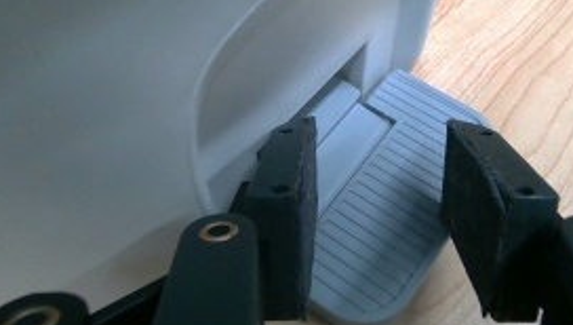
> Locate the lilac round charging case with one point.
Lilac round charging case not visible
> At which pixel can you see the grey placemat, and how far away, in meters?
Can't see any grey placemat
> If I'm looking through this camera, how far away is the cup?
Cup not visible
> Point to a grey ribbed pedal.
[384, 220]
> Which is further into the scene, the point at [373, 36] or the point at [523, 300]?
The point at [373, 36]
